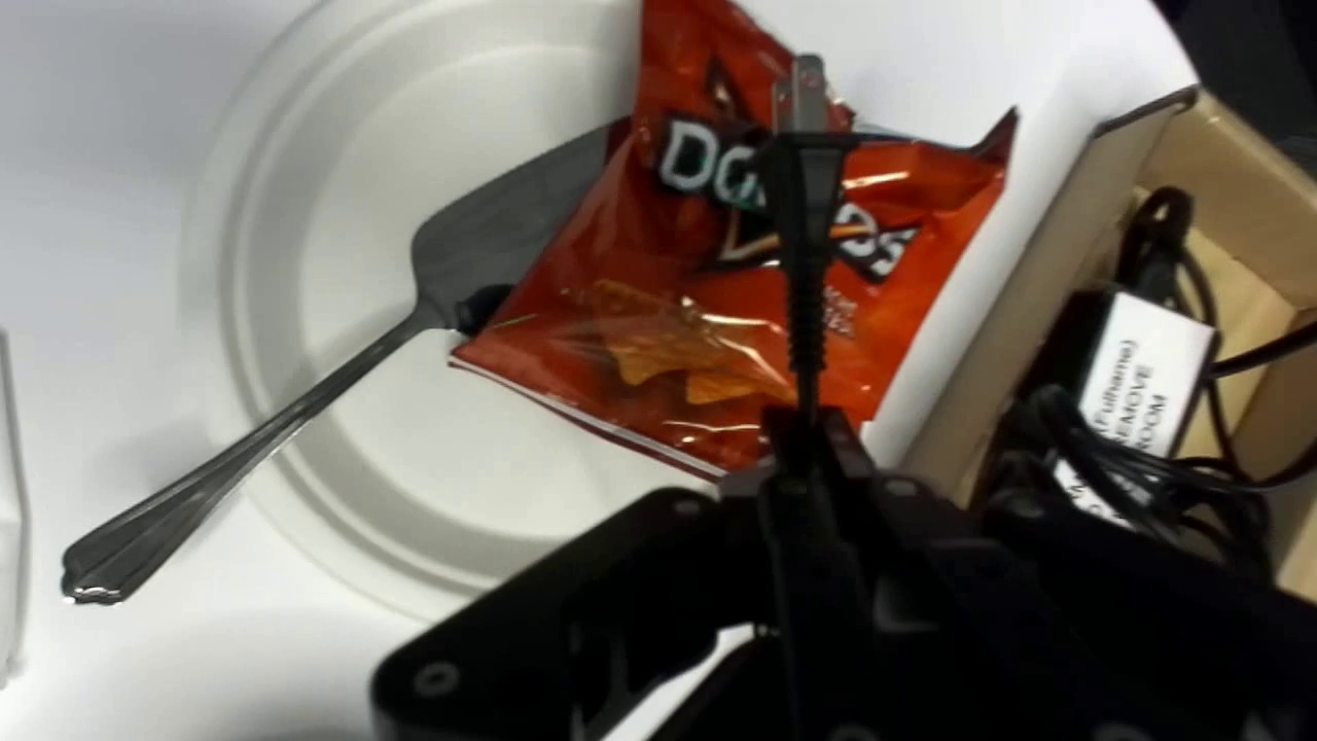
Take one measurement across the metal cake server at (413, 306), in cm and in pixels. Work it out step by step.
Physical size ≈ 21.0 cm
Edges: (90, 603), (618, 120)
Size in the image = √((618 − 90)² + (603 − 120)²) = 716 px
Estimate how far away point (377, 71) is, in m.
0.239
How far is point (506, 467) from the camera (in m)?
0.252
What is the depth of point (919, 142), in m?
0.213
